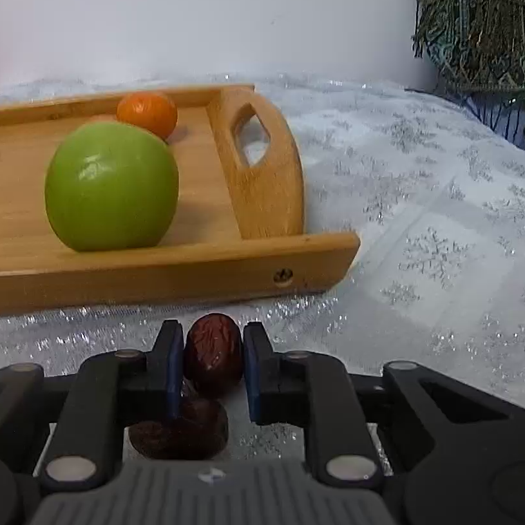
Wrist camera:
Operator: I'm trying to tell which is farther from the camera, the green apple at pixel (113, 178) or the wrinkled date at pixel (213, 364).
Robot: The green apple
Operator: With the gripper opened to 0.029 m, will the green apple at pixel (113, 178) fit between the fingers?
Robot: No
